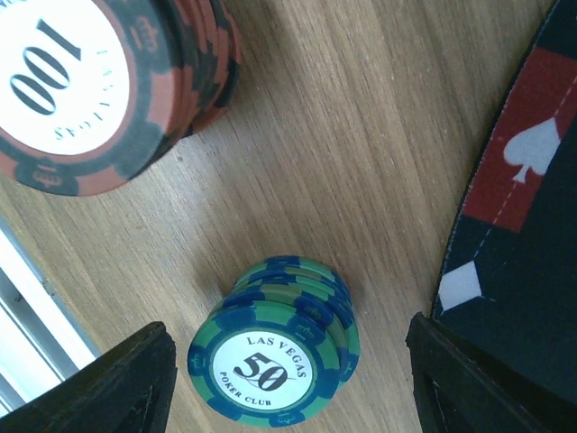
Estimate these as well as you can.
How far do you reckon the point at column 105, row 358 is from the point at column 453, row 188, in inches? A rough figure will do. Just the number.
=> 4
the camera and the point at column 453, row 188 more than 5.8 in apart?
=> No.
Which of these two is further from the camera: the point at column 105, row 358, the point at column 542, row 281?
=> point at column 542, row 281
